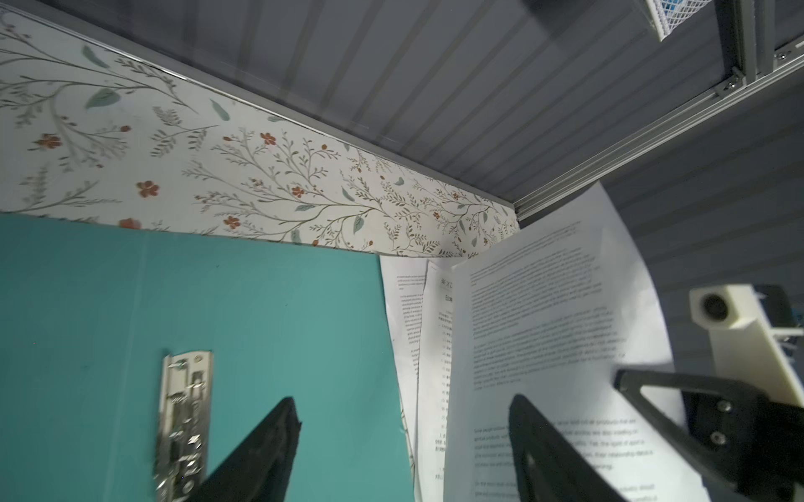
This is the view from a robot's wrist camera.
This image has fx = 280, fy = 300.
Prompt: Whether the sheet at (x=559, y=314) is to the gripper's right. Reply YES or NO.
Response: YES

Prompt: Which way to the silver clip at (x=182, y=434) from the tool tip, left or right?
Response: left

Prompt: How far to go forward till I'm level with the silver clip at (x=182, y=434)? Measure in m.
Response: 0.079

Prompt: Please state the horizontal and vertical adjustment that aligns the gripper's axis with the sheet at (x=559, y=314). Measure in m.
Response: right: 0.144, then down: 0.073

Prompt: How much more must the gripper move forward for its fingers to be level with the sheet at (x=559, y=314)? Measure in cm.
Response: 14.0

